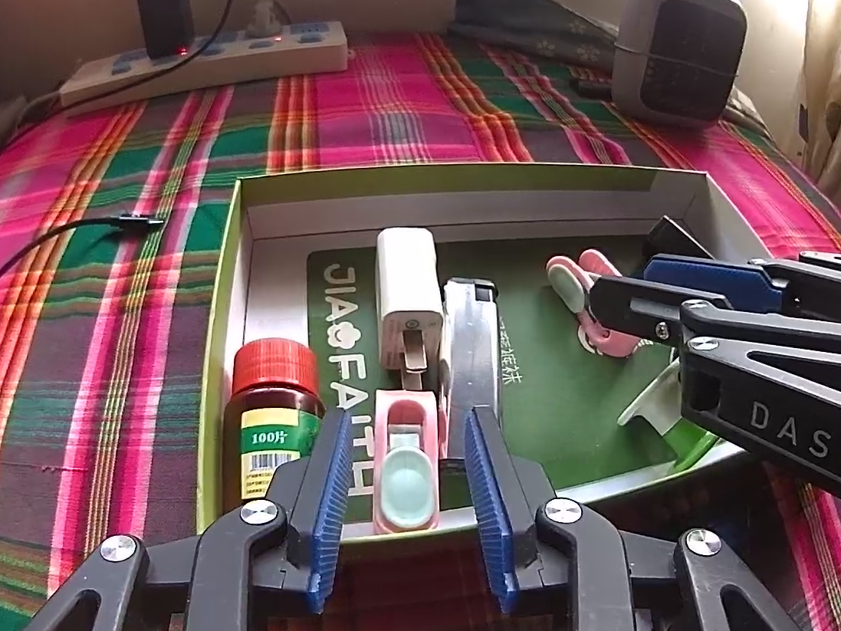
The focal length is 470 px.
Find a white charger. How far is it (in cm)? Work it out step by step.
Location: (407, 285)
Edge pixels: (377, 310), (441, 307)
Size in pixels = √((441 − 377)² + (310 − 307)²) = 64 px
True size ≈ 2.0 cm
Depth = focal length × true size ÷ size in pixels = 470 × 2.0 ÷ 64 = 14.7 cm
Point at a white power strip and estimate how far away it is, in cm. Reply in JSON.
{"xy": [313, 46], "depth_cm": 33.3}
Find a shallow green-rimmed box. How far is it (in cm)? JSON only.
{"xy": [292, 226], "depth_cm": 20.4}
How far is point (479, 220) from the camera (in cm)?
21.7
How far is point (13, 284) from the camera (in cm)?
18.4
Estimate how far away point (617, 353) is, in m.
0.174
